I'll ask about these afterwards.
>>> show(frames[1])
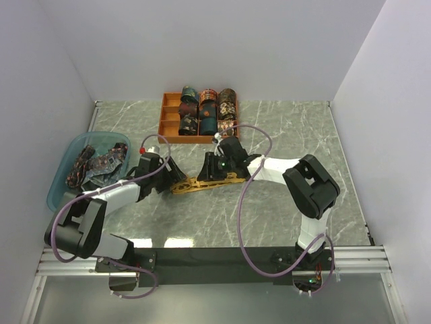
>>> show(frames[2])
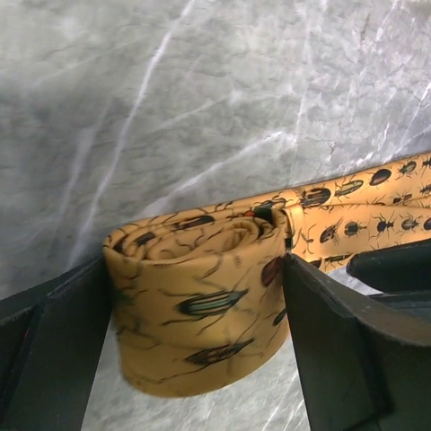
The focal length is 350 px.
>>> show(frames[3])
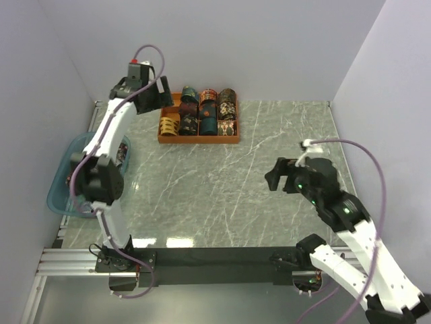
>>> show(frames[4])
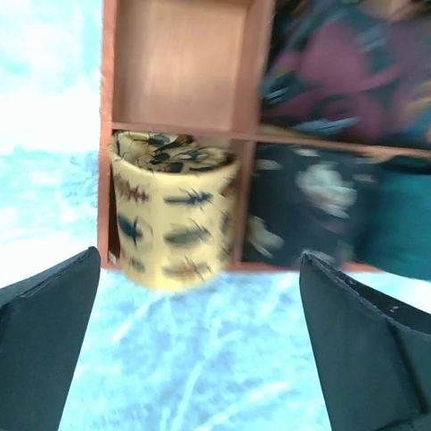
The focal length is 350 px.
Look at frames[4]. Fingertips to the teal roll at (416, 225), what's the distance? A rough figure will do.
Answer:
I'd put it at 6 inches.
